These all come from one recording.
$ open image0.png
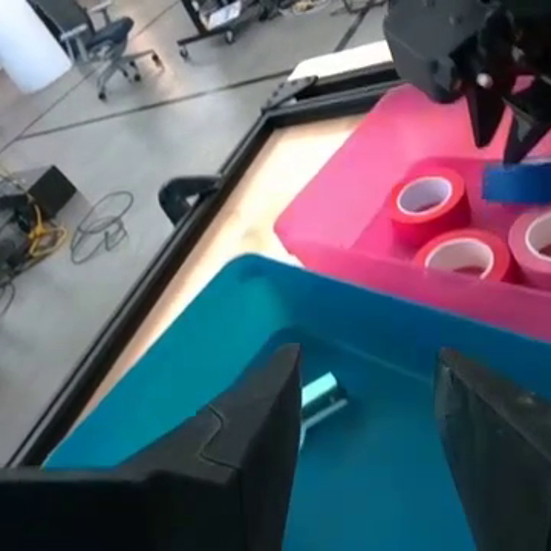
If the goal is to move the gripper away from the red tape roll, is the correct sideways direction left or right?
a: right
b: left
b
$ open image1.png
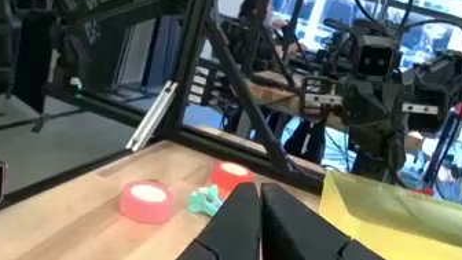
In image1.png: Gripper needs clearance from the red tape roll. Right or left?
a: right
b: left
a
